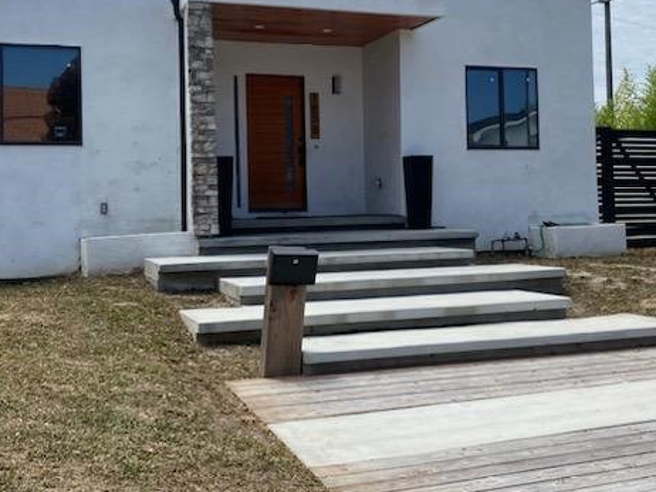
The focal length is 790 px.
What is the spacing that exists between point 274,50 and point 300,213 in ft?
7.84

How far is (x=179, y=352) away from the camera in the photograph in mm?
5839

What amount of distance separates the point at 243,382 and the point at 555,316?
3268 millimetres

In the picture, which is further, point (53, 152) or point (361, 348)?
point (53, 152)

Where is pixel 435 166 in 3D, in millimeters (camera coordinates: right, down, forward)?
(1469, -1094, 10775)

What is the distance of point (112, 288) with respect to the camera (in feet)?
26.9

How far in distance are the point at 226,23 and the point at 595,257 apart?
600 centimetres

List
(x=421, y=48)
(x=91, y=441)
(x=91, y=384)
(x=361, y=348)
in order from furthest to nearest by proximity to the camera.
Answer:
(x=421, y=48) > (x=361, y=348) > (x=91, y=384) > (x=91, y=441)

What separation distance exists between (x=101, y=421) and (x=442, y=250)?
558 centimetres

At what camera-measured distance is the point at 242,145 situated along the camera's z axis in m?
11.1

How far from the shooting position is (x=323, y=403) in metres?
4.96

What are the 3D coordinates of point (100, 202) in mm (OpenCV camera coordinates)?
(-2783, -542, 9606)

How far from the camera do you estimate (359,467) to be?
396cm

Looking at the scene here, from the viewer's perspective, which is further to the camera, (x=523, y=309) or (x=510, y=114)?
(x=510, y=114)

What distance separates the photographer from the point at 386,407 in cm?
493

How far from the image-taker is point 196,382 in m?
5.20

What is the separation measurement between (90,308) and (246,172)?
14.6 feet

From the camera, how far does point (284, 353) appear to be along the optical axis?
214 inches

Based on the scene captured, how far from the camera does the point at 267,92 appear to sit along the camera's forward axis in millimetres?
11234

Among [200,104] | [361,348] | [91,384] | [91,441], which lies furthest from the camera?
[200,104]

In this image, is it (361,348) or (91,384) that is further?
(361,348)

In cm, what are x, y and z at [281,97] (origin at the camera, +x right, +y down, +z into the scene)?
(-67, -216, 1131)

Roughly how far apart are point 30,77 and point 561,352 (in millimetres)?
6812
